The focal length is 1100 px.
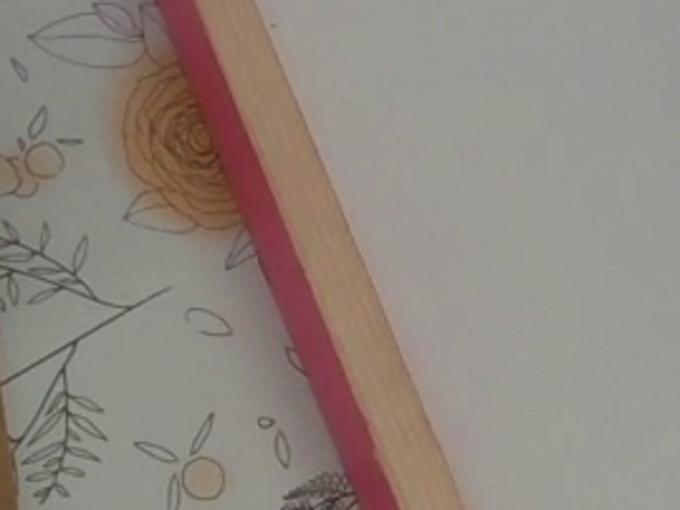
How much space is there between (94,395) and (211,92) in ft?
0.238

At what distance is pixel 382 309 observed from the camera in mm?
243

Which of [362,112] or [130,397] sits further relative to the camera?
[362,112]

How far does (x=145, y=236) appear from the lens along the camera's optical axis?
0.787 ft

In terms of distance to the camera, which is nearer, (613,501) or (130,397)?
(130,397)

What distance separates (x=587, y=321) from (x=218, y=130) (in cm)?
10.4

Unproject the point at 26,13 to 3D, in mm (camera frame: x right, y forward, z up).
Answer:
(-71, 246, 54)

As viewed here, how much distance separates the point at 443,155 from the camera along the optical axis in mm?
275

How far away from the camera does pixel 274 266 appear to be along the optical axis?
0.243 meters

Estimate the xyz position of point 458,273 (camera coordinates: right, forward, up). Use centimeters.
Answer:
(2.9, 26.7, -0.5)

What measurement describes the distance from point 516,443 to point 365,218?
6.4 cm

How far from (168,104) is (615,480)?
5.49 inches

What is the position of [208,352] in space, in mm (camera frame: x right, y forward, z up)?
(-29, 237, -21)

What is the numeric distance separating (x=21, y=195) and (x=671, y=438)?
0.549ft

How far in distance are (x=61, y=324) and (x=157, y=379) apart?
0.023 meters

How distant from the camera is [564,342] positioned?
272 mm

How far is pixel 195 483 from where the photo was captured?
0.227 meters

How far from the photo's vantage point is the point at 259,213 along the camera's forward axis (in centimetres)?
24.2

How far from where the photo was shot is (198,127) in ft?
0.832

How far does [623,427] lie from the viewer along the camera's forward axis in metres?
0.270
